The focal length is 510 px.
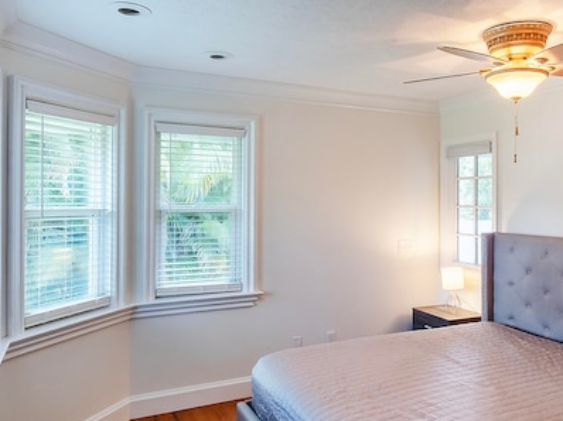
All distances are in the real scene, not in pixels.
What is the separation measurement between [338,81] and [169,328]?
7.08 feet

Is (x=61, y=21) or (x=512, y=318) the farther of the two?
(x=512, y=318)

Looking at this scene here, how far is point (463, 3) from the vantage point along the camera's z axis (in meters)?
2.11

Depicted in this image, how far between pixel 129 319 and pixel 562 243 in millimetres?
2913

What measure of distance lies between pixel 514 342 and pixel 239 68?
252cm

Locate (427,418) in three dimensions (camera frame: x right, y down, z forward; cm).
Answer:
(59, 84, 204)

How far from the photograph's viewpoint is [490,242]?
370cm

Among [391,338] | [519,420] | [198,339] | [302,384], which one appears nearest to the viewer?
[519,420]

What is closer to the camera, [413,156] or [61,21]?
[61,21]

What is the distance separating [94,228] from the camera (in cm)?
332

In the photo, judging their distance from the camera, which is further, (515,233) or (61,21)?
(515,233)

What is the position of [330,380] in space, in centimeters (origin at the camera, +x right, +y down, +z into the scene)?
(24, 82, 249)

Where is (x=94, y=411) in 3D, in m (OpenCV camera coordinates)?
(-1.14, 1.23, 3.31)

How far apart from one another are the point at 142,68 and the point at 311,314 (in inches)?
87.8

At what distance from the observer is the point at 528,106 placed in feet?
11.6

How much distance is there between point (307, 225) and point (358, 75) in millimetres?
1238

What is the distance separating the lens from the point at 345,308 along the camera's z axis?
4.19 m

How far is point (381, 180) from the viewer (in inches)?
168

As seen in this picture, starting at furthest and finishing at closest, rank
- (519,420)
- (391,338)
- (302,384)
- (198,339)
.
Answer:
(198,339), (391,338), (302,384), (519,420)

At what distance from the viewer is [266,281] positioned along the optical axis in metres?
3.94

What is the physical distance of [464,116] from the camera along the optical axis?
4182 millimetres

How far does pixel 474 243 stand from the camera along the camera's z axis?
13.7 ft

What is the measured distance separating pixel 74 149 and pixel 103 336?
3.91 feet
